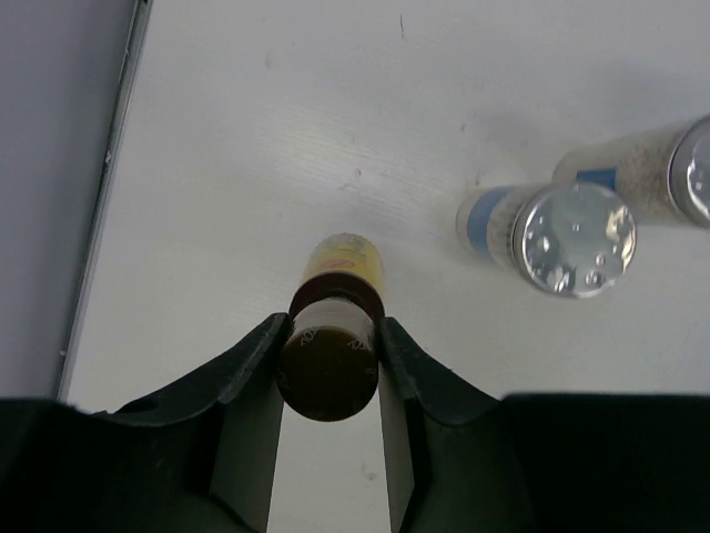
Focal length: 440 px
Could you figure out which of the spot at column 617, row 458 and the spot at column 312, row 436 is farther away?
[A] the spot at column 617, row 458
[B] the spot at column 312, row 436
B
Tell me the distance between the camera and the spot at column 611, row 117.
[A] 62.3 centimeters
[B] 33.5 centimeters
B
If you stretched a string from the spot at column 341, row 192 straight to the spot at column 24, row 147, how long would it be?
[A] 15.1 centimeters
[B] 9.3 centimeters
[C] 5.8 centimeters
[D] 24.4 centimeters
D
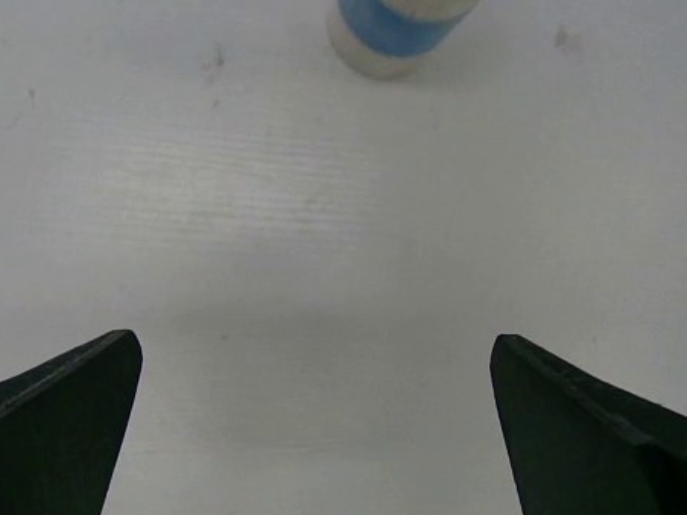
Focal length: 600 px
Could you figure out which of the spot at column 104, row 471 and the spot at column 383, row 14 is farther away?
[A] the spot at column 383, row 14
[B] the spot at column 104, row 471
A
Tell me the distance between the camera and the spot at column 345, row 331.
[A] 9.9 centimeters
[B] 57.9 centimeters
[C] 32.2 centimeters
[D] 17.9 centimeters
C
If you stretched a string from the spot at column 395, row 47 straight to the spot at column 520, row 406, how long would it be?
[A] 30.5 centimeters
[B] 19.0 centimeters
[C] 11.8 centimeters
B
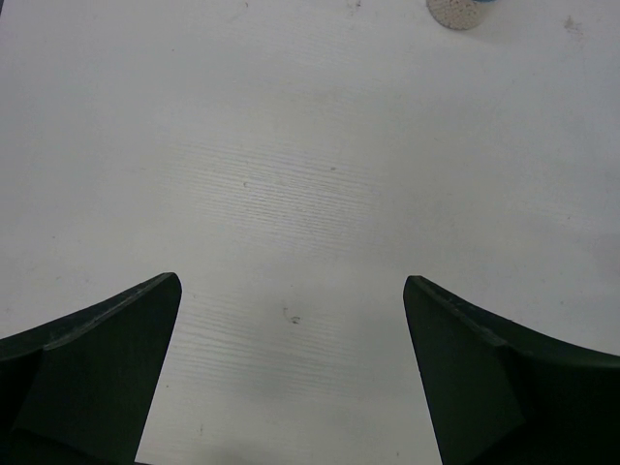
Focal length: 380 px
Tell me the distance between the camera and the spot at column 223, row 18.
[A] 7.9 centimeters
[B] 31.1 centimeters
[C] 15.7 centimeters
B
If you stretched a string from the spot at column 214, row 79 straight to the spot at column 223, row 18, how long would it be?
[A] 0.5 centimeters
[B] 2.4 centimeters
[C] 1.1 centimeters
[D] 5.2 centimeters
D
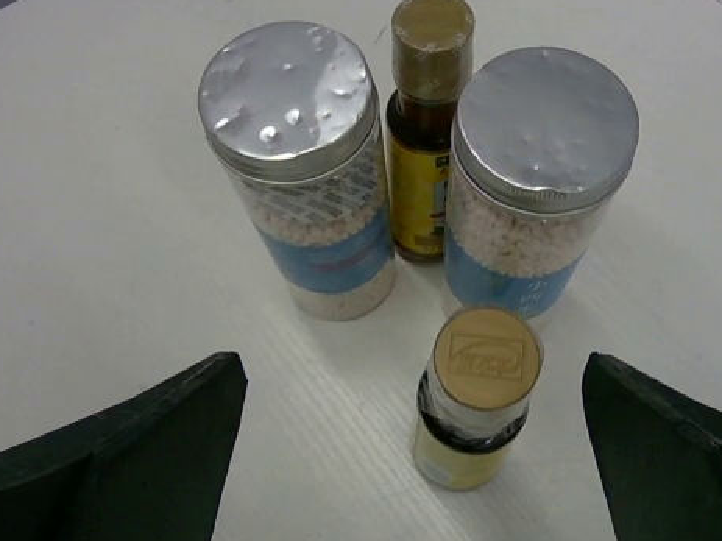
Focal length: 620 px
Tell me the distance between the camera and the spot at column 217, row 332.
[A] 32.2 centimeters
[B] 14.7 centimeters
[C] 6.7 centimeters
A
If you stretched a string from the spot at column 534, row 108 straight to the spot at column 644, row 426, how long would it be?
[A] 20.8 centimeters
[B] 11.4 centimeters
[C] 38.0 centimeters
B
